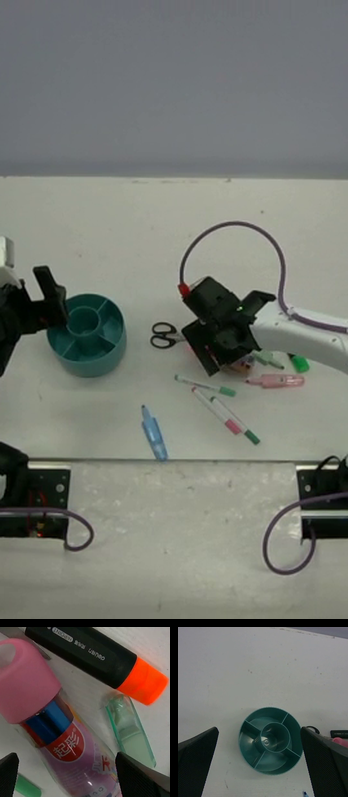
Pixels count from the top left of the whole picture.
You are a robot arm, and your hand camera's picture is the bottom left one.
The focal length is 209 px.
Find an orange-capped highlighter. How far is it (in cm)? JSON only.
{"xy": [90, 647], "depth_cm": 13.2}
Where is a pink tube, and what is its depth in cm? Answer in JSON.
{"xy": [54, 729], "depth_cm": 12.4}
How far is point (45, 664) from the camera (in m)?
0.123
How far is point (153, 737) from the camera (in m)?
0.190
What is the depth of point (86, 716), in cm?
17.0
